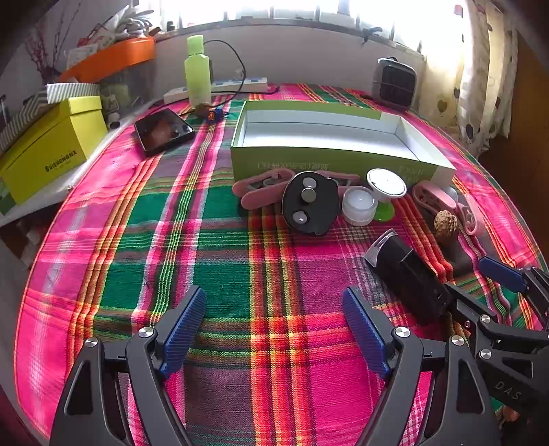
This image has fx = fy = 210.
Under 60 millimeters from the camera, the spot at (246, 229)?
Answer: nope
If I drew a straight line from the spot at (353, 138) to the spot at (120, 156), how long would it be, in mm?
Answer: Around 334 millimeters.
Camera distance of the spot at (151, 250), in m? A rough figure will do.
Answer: It's about 0.14 meters away.
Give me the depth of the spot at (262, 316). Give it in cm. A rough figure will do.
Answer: Looks like 11 centimeters.
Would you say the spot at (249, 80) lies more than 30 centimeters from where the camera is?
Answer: yep
